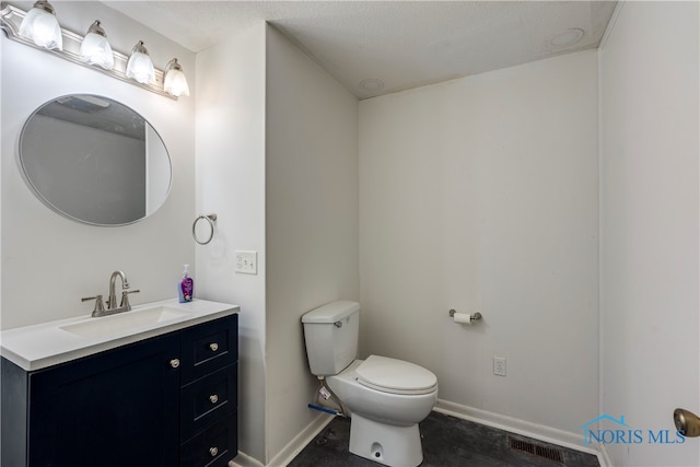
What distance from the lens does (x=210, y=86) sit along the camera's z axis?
1723 millimetres

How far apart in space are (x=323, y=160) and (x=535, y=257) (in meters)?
1.42

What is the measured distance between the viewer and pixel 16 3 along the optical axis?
1162 mm

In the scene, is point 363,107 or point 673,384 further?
point 363,107

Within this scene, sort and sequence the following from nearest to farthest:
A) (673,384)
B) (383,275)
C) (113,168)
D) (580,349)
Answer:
(673,384) → (113,168) → (580,349) → (383,275)

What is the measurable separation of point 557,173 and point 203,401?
218cm

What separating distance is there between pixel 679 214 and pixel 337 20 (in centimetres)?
157

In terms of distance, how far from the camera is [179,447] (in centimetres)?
123

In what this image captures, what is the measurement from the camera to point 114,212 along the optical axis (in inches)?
56.5

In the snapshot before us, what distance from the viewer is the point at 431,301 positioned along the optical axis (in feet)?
6.95

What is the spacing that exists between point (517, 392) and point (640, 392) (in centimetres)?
78

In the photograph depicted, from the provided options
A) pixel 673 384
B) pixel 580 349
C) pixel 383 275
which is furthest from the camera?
pixel 383 275

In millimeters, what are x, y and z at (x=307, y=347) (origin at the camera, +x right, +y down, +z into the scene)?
(-242, 653, 1758)

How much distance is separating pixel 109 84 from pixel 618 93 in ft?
7.74

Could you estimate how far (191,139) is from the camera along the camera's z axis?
1768 mm

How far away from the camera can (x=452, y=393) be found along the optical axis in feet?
6.74

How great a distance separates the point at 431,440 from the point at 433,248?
115 centimetres

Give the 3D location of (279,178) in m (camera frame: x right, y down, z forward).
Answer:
(-0.37, -0.29, 1.60)

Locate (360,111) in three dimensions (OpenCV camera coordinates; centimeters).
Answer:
(8, -96, 240)

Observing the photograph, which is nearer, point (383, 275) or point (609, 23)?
point (609, 23)

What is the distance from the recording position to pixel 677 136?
92 cm

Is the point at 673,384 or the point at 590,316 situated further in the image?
the point at 590,316

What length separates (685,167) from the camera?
0.88m
